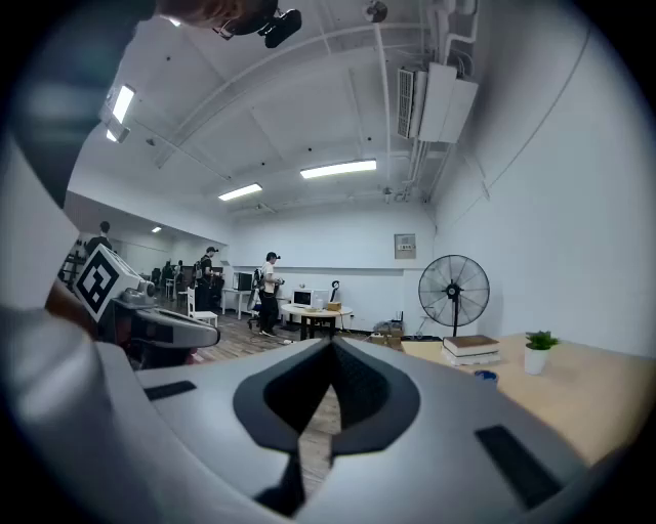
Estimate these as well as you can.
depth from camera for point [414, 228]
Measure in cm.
Approx. 293.2 cm
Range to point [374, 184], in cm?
Approx. 290.3 cm
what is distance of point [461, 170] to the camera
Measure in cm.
Approx. 155.3 cm
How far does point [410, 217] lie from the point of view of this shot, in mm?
Approx. 2985 mm
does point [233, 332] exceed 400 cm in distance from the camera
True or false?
False
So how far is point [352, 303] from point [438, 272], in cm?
Approx. 192.5 cm
